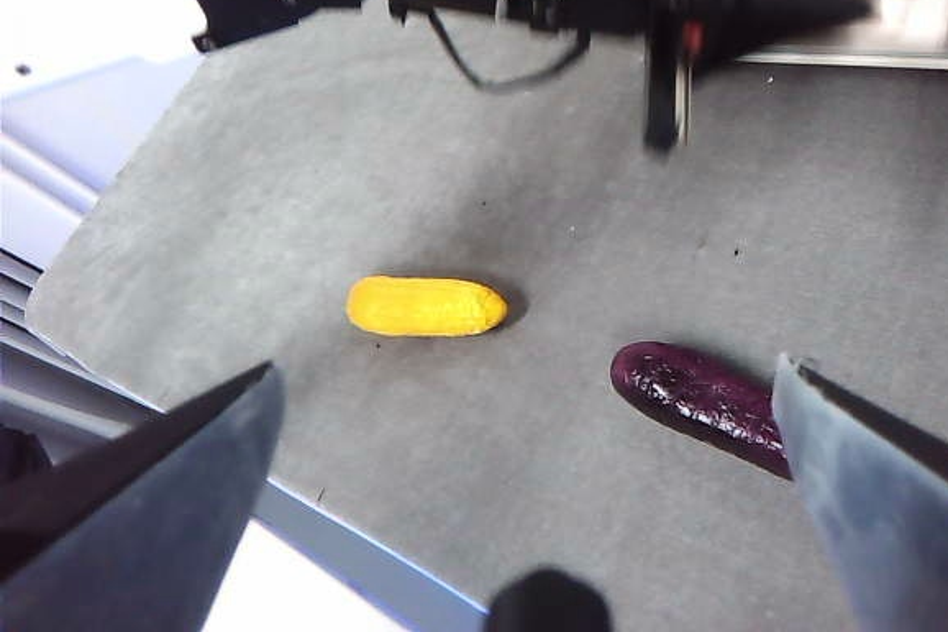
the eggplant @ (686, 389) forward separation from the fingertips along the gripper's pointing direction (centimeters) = 23.0
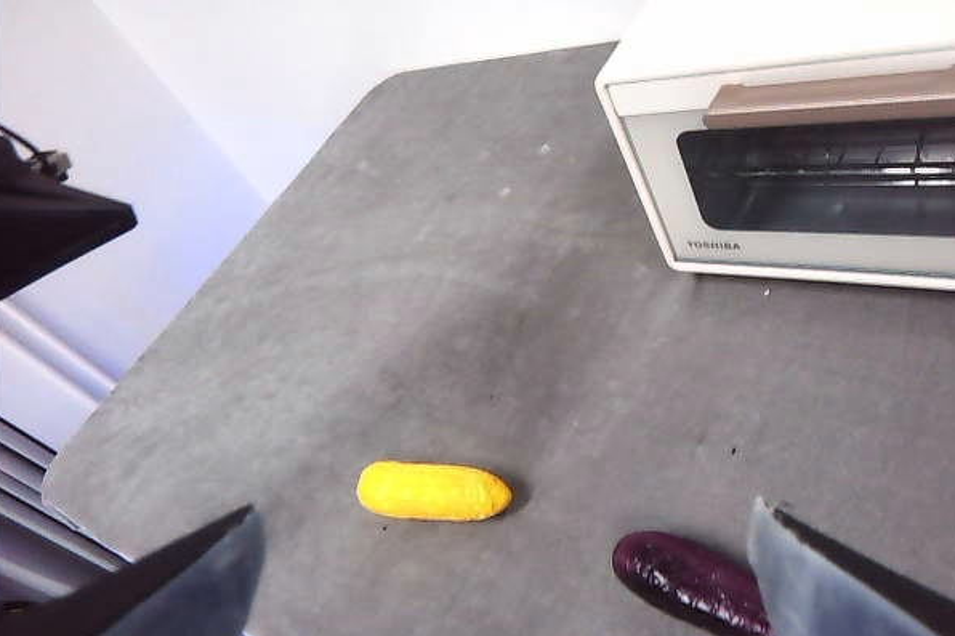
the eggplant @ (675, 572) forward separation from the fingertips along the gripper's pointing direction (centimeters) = 23.3
